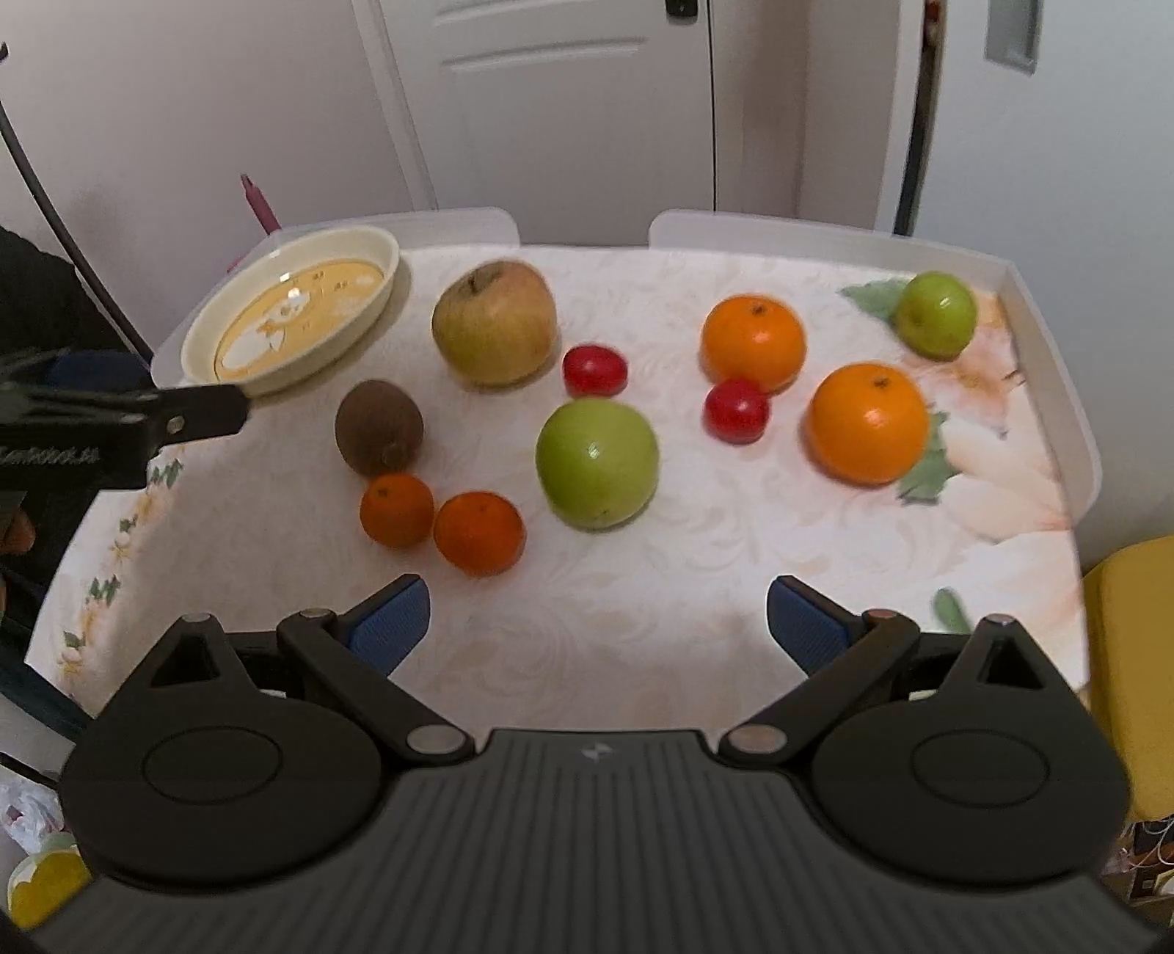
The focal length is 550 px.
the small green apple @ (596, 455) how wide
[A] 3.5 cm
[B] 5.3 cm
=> [B] 5.3 cm
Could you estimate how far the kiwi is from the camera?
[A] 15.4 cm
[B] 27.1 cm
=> [B] 27.1 cm
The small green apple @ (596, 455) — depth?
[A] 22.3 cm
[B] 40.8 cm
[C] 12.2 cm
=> [A] 22.3 cm
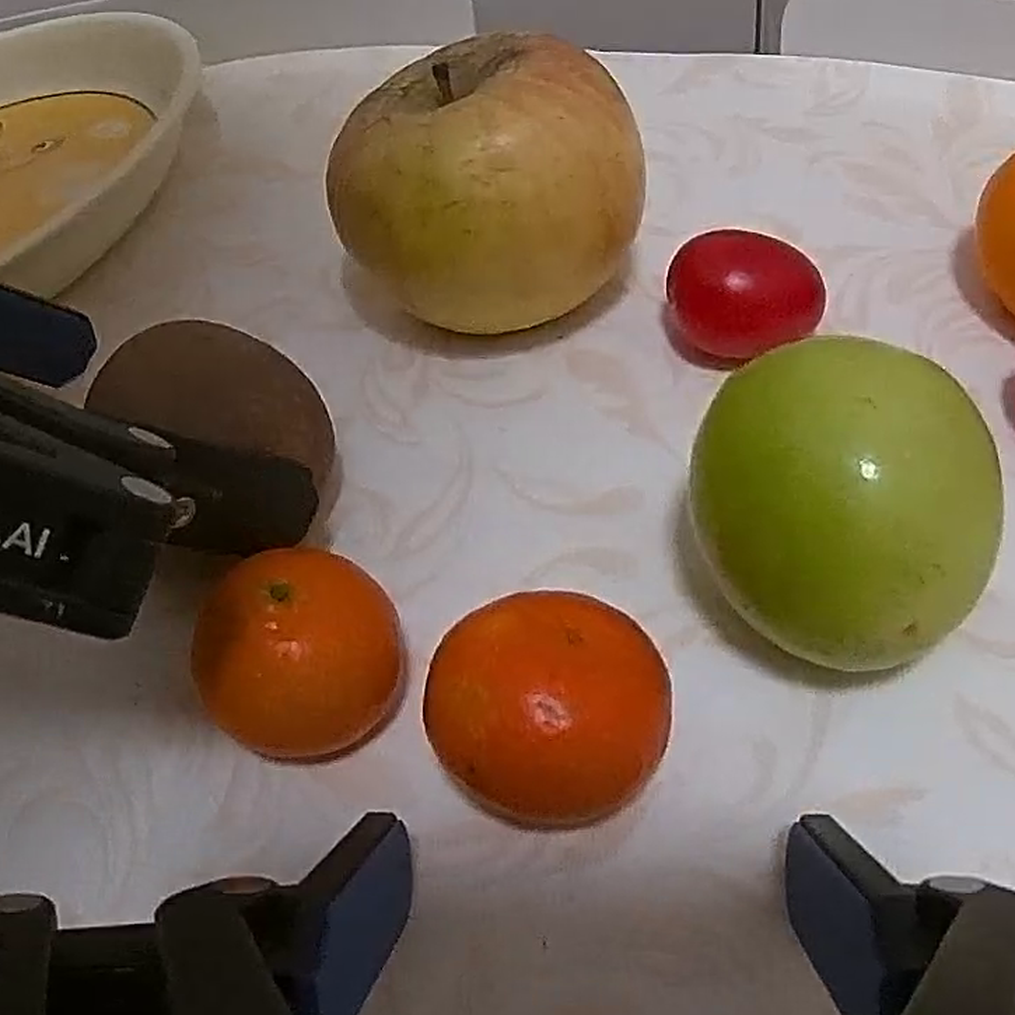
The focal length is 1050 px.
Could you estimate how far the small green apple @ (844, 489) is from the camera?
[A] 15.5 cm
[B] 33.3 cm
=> [A] 15.5 cm
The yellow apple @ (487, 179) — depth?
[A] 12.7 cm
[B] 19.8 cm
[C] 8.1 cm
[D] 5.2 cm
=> [B] 19.8 cm
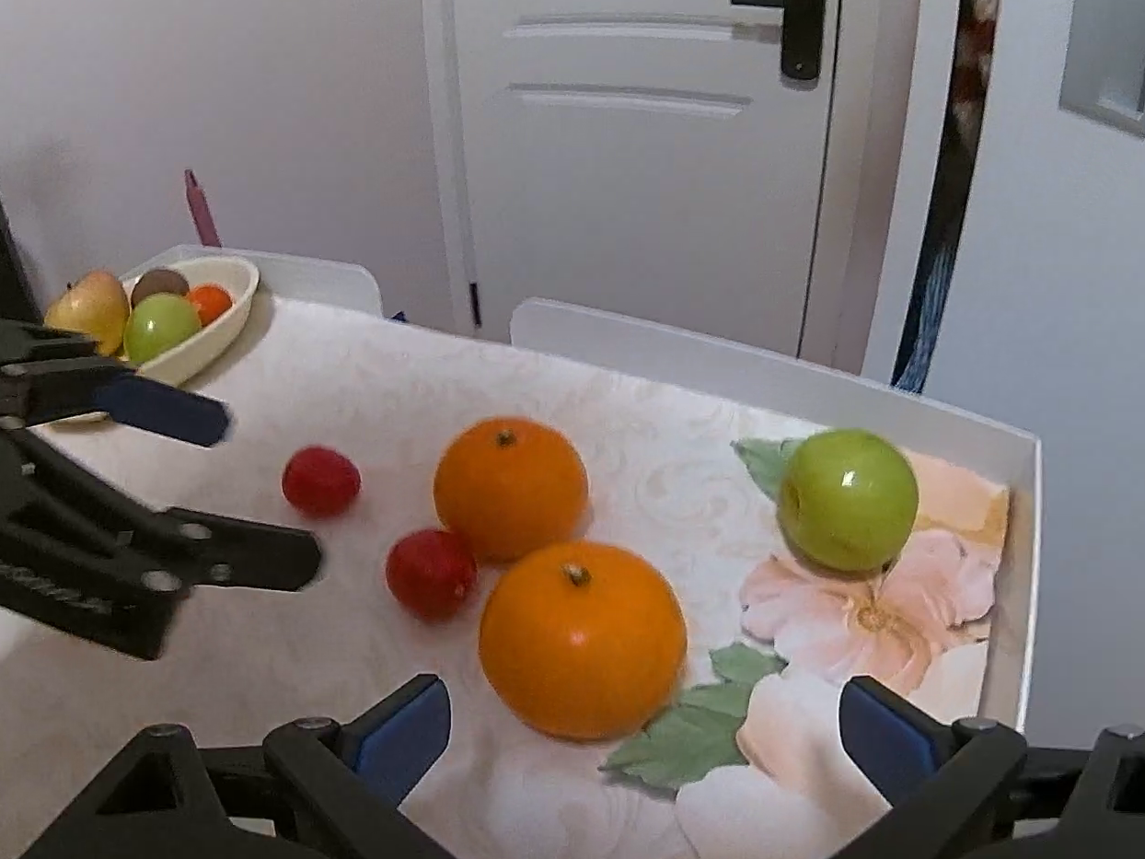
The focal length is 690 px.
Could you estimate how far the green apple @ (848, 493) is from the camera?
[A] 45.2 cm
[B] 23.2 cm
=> [B] 23.2 cm
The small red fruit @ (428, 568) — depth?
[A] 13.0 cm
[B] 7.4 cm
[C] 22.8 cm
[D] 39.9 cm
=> [C] 22.8 cm
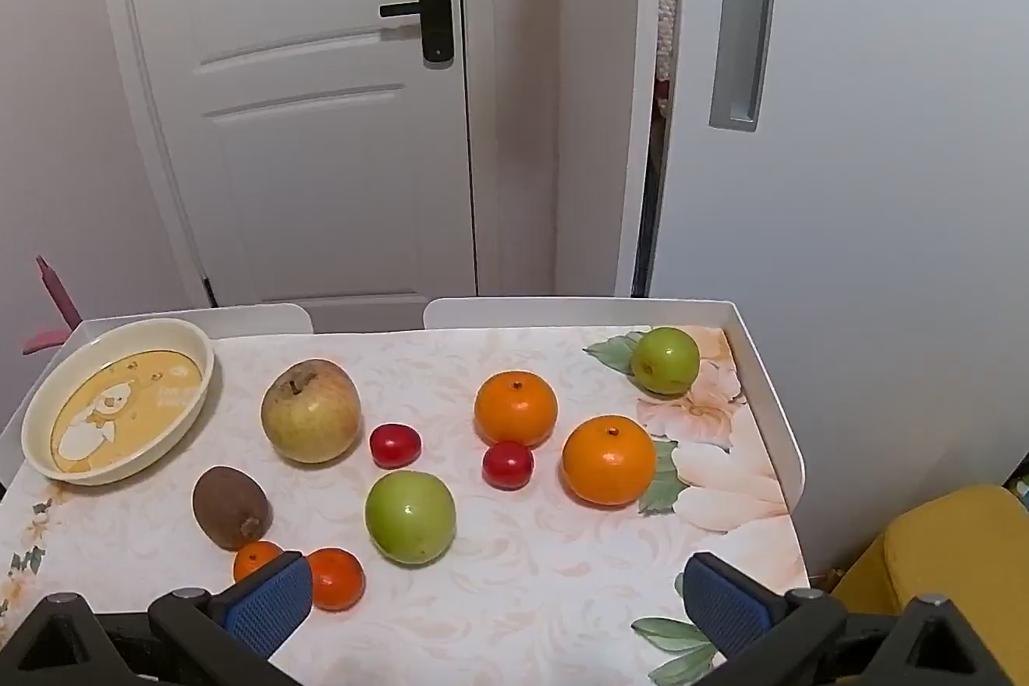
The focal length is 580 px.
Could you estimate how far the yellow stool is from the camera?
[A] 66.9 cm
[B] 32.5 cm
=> [A] 66.9 cm
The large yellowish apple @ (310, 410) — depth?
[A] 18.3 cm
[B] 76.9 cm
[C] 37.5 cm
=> [C] 37.5 cm
